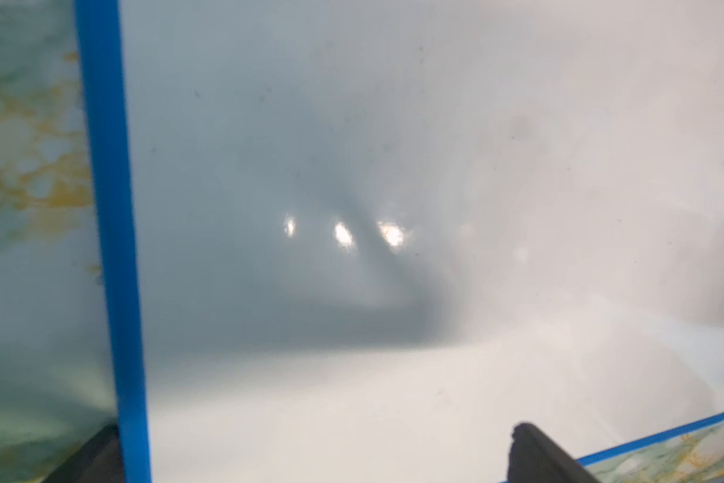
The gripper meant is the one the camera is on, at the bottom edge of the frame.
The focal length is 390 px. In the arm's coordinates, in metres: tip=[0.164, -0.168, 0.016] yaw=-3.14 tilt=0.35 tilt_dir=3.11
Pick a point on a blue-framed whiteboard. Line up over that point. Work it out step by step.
Blue-framed whiteboard: pixel (457, 207)
Where the gripper would land: (298, 415)
Error right in the picture ≈ 0.037 m
Error up in the picture ≈ 0.051 m
Picture right, in the arm's axes = (cos(yaw), sin(yaw)) = (cos(-3.14), sin(-3.14)) = (-1.000, -0.002)
Picture up, in the arm's axes = (-sin(yaw), cos(yaw)) = (0.002, -1.000)
Move = error right × picture right + error up × picture up = 0.037 × (-1.000, -0.002) + 0.051 × (0.002, -1.000) = (-0.037, -0.051) m
Goal = tip + move = (0.164, -0.168) + (-0.037, -0.051) = (0.127, -0.219) m
Length of the move = √((-0.037)² + (-0.051)²) = 0.063 m
Lined up before moving (within 0.02 m)? 0.063 ≥ 0.02, so no
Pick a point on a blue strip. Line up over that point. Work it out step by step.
Blue strip: pixel (104, 121)
Where the gripper would land: (298, 415)
Error right in the picture ≈ -0.030 m
Error up in the picture ≈ 0.074 m
Picture right, in the arm's axes = (cos(yaw), sin(yaw)) = (cos(-3.14), sin(-3.14)) = (-1.000, -0.002)
Picture up, in the arm's axes = (-sin(yaw), cos(yaw)) = (0.002, -1.000)
Move = error right × picture right + error up × picture up = -0.030 × (-1.000, -0.002) + 0.074 × (0.002, -1.000) = (0.030, -0.074) m
Goal = tip + move = (0.164, -0.168) + (0.030, -0.074) = (0.194, -0.242) m
Length of the move = √(0.030² + (-0.074)²) = 0.080 m
Lined up before moving (within 0.02 m)? 0.080 ≥ 0.02, so no
